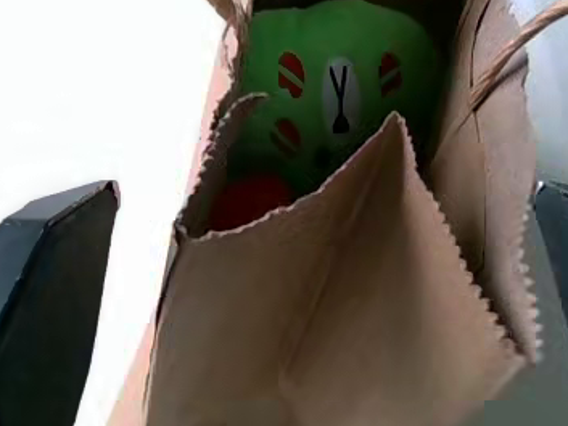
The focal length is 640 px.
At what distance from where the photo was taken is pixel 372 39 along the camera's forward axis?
156mm

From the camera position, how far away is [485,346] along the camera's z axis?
0.088m

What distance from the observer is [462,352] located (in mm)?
91

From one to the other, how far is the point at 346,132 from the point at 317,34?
2.5 cm

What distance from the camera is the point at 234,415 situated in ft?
0.571

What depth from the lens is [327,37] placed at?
0.508 ft

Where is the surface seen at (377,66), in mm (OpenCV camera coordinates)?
(23, -37, 158)

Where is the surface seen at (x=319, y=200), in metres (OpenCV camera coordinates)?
(0.006, -0.002, 0.110)

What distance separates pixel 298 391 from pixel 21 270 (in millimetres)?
110

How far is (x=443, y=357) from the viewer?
95mm

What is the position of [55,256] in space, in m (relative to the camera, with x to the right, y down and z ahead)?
(-0.027, 0.005, 0.075)

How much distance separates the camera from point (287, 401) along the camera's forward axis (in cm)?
17.4

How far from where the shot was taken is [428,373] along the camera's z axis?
0.327 feet

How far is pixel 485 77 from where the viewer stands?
0.112 meters
